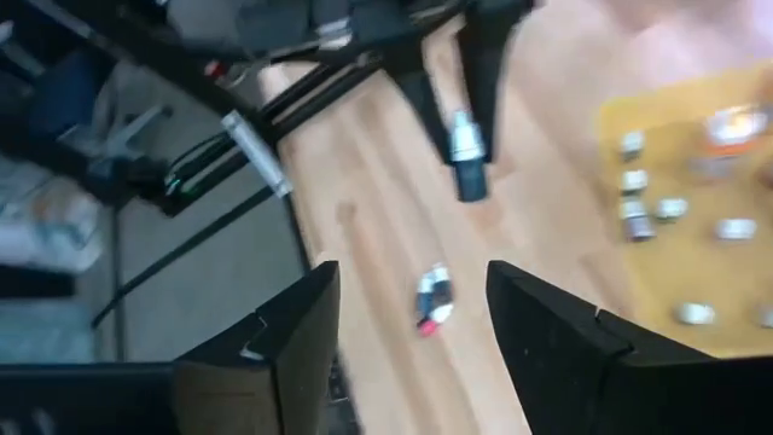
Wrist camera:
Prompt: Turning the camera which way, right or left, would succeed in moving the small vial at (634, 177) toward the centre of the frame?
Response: right

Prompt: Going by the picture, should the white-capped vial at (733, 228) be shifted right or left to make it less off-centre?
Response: left

